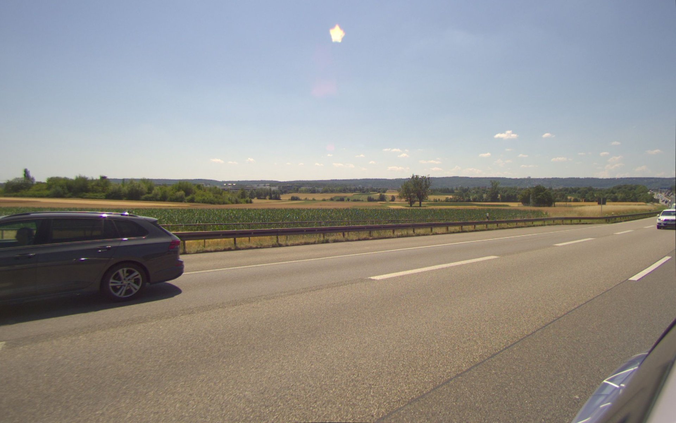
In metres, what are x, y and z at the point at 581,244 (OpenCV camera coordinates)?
(10.47, 1.51, 14.75)

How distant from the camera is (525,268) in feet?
29.0

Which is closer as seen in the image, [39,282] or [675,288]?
[39,282]

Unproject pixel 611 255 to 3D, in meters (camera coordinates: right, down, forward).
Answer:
(9.14, 1.53, 11.49)

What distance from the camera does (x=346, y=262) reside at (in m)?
10.0

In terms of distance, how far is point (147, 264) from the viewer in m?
6.21

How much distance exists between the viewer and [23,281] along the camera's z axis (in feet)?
16.4

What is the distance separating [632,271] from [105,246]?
1140cm

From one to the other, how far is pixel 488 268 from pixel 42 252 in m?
9.06

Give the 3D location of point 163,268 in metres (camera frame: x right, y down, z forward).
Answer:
(-3.04, 1.04, 6.26)

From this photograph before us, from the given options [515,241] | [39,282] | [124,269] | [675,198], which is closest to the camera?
[39,282]

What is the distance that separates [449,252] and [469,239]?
5726 mm

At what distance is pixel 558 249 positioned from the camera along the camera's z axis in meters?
13.3

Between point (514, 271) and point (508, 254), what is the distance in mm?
3590

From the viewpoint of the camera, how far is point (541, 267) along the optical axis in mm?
9052

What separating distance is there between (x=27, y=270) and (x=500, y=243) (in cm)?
1564

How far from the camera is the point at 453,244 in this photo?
15.1 meters

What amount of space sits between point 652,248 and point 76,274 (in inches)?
716

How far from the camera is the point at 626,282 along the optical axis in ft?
23.7

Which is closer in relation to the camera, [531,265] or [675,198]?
[531,265]

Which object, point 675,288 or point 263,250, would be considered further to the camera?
point 263,250

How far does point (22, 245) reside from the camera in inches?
193

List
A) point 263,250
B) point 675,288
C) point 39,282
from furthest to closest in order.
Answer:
point 263,250 → point 675,288 → point 39,282
